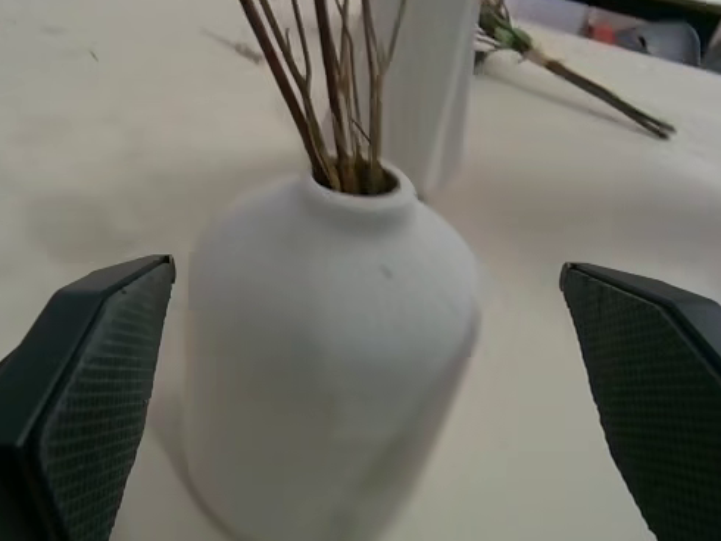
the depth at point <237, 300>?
118 mm
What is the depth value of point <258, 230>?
122 mm
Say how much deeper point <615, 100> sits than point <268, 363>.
386 mm
